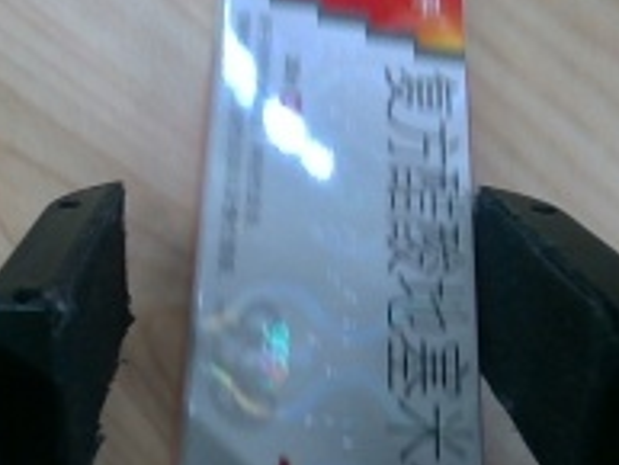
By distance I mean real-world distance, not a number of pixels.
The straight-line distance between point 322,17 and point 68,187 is 0.05 m.
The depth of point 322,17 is 0.11 m.
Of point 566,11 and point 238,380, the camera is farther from point 566,11.
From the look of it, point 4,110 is 0.12 m from the camera.
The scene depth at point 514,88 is 0.14 m.
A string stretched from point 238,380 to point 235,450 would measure 0.01 m.
